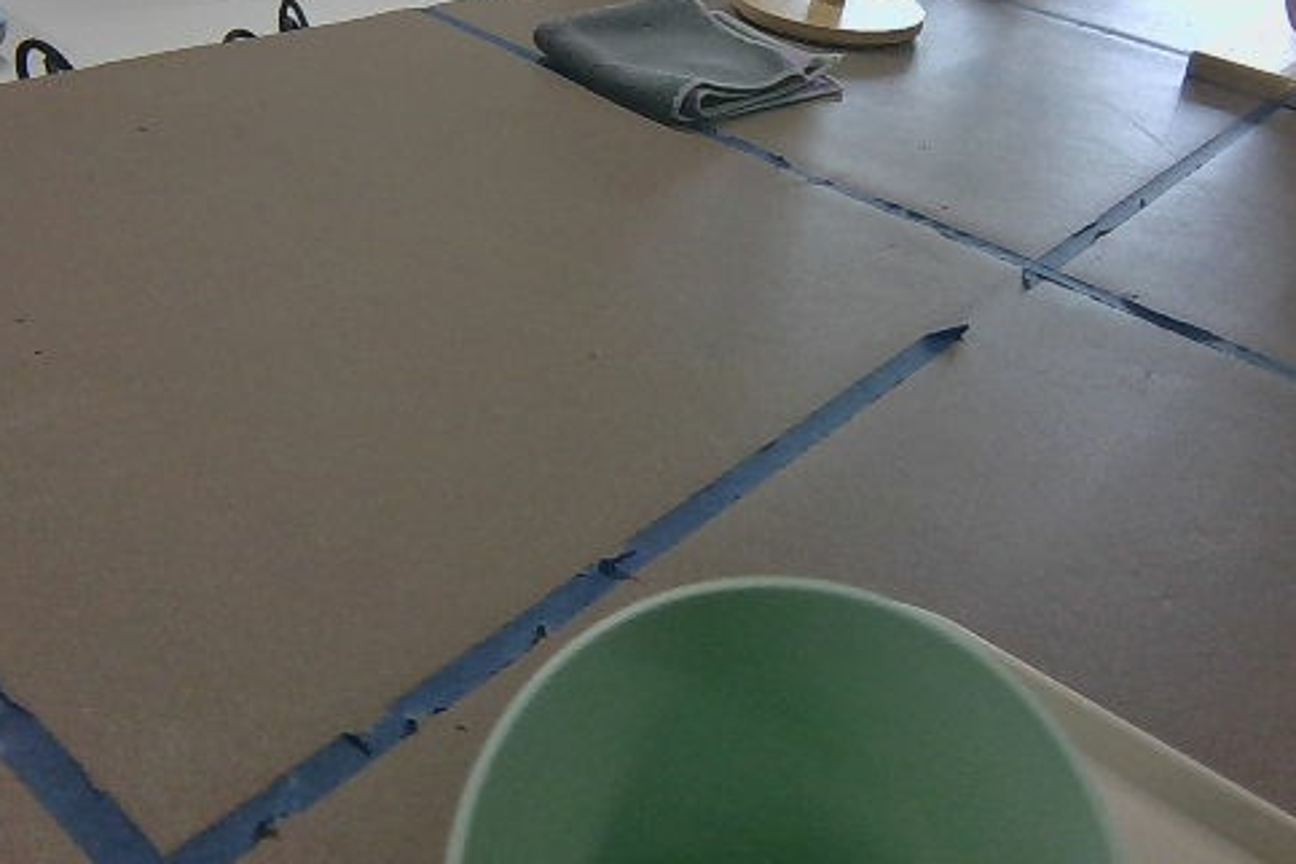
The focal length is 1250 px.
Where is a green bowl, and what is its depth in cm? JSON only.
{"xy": [763, 731], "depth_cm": 22.1}
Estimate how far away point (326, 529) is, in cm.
32.4
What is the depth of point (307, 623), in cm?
29.5
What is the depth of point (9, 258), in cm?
42.3
